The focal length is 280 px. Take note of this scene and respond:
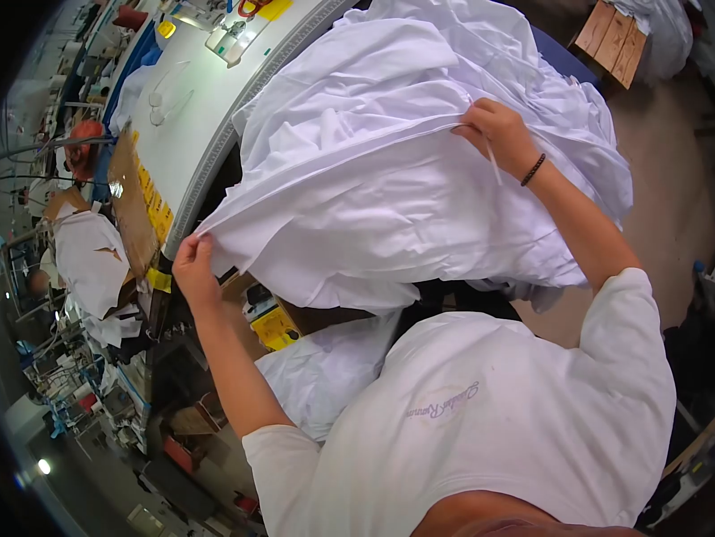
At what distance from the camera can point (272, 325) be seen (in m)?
0.883

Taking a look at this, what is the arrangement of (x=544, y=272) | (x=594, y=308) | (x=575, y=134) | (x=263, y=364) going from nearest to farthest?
(x=594, y=308) < (x=575, y=134) < (x=544, y=272) < (x=263, y=364)

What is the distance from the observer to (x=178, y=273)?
0.311 meters

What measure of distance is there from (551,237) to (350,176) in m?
0.337

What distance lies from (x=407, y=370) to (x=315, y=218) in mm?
219

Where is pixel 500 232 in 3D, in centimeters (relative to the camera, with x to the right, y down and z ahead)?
(20.6, -5.2, 35.7)

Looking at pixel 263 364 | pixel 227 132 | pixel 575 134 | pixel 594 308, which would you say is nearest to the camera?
pixel 594 308

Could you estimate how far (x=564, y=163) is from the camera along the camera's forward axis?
29.9 centimetres

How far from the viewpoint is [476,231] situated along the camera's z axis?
1.172 feet

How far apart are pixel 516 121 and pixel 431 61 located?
171 millimetres

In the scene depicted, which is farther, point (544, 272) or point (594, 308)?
point (544, 272)

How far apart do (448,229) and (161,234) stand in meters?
0.718

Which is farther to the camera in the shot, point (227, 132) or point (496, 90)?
point (227, 132)

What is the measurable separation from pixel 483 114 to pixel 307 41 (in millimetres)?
398

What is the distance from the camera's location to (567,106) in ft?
0.895

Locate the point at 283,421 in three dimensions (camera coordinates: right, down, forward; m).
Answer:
(-0.112, 0.216, 0.340)

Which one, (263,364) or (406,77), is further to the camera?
(263,364)

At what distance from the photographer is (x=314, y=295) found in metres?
0.489

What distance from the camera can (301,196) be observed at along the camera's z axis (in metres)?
0.324

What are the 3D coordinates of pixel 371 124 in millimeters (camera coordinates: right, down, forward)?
(16, -208, 360)

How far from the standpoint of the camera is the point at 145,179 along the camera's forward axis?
591 millimetres

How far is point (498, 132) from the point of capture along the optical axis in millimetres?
244

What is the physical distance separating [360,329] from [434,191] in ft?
2.005
